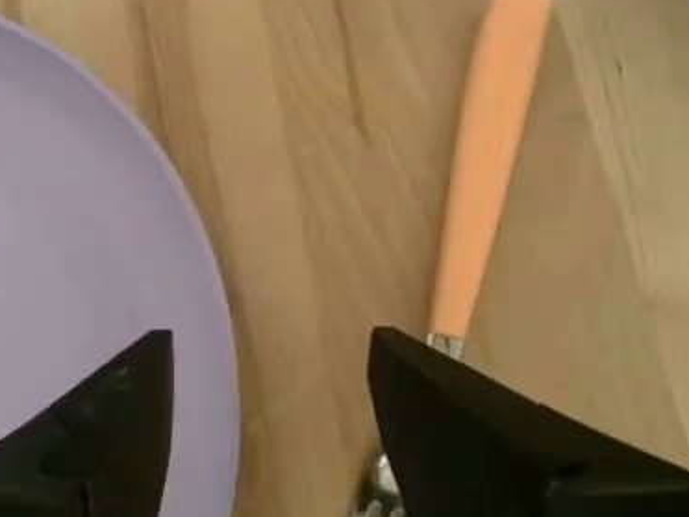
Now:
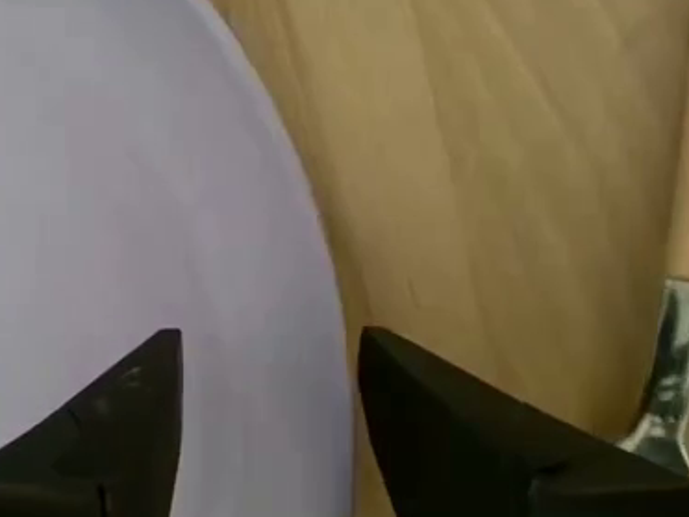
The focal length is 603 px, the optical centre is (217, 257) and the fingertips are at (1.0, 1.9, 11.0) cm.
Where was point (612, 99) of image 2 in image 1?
[404, 216]
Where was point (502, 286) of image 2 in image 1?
[339, 342]
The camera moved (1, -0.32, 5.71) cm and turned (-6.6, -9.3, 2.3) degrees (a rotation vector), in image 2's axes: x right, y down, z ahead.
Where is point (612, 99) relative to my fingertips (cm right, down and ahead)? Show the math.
Same point in image 1: (404, 216)
Lens distortion: small
With the camera's turn undone = (404, 216) rotated by (6.6, 9.3, -2.3) degrees = (519, 130)
Parallax in x = 519 − 612 = -93 px
Pixels from centre = 519 − 217 = 302 px
Depth = (focal length × move right − pixels from centre × move ahead) ÷ parallax = (603 × 1 − 302 × 5.71) ÷ (-93) = (603 − 1724.42) ÷ (-93) = -1121.42 ÷ (-93) = 12.1 cm
Right of the camera ≈ 8.1 cm
Down from the camera ≈ -3.2 cm
From the fingertips = (right, down, depth) − fingertips = (8.1, -3.2, 12.1) − (1.0, 1.9, 11.0) = (7.1, -5.1, 1.1) cm
Is that point where the fingertips would close? no
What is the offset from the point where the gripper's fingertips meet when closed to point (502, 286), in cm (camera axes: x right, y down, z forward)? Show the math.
Same point in image 1: (339, 342)
Lens distortion: small
With the camera's turn undone = (339, 342) rotated by (6.6, 9.3, -2.3) degrees = (446, 267)
Parallax in x = 446 − 502 = -56 px
Pixels from centre = 446 − 217 = 229 px
Depth = (focal length × move right − pixels from centre × move ahead) ÷ parallax = (603 × 1 − 229 × 5.71) ÷ (-56) = (603 − 1307.59) ÷ (-56) = -704.59 ÷ (-56) = 12.6 cm
Right of the camera = (x − centre x) × depth ÷ focal length = (502 − 217) × 12.6 ÷ 603 = 6.0 cm
Down from the camera = (y − centre y) × depth ÷ focal length = (286 − 257) × 12.6 ÷ 603 = 0.6 cm
From the fingertips = (right, down, depth) − fingertips = (6.0, 0.6, 12.6) − (1.0, 1.9, 11.0) = (5.0, -1.3, 1.6) cm
Is that point where the fingertips would close? no
